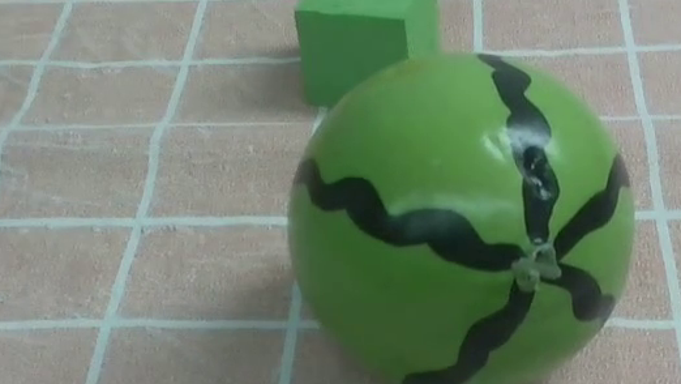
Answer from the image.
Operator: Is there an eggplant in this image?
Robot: nope
Operator: how far apart the surface at (655,251) and the surface at (231,331)
Roughly is fine.
Robot: I get 110 mm.
Operator: Any toy watermelon in view?
Robot: yep
